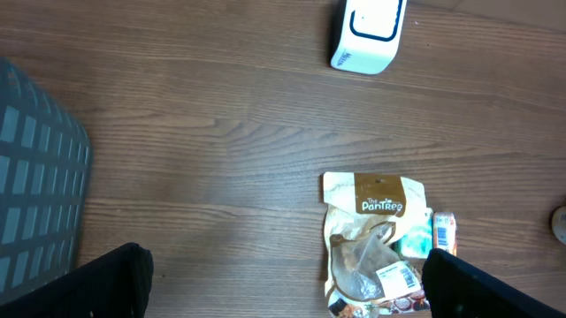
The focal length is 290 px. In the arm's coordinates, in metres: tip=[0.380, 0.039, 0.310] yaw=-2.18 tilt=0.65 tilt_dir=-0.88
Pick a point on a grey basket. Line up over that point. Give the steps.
Grey basket: pixel (46, 148)
Spot straight below the gripper: (238, 220)
Error right in the picture ≈ -0.178 m
Error up in the picture ≈ 0.068 m
Picture right, in the arm's axes = (cos(yaw), sin(yaw)) = (cos(-2.18), sin(-2.18)) = (-0.572, -0.820)
Picture up, in the arm's axes = (-sin(yaw), cos(yaw)) = (0.820, -0.572)
Move = error right × picture right + error up × picture up = -0.178 × (-0.572, -0.820) + 0.068 × (0.820, -0.572) = (0.158, 0.107) m
Goal = tip + move = (0.380, 0.039) + (0.158, 0.107) = (0.538, 0.146) m
Length of the move = √(0.158² + 0.107²) = 0.191 m
Lined up already (within 0.02 m)? 0.191 ≥ 0.02, so no
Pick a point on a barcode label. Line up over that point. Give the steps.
Barcode label: pixel (408, 275)
Spot straight below the gripper: (238, 220)
Error right in the picture ≈ 0.219 m
Error up in the picture ≈ -0.067 m
Picture right, in the arm's axes = (cos(yaw), sin(yaw)) = (cos(-2.18), sin(-2.18)) = (-0.572, -0.820)
Picture up, in the arm's axes = (-sin(yaw), cos(yaw)) = (0.820, -0.572)
Move = error right × picture right + error up × picture up = 0.219 × (-0.572, -0.820) + (-0.067) × (0.820, -0.572) = (-0.180, -0.141) m
Goal = tip + move = (0.380, 0.039) + (-0.180, -0.141) = (0.200, -0.102) m
Length of the move = √((-0.180)² + (-0.141)²) = 0.229 m
Lined up already (within 0.02 m)? 0.229 ≥ 0.02, so no
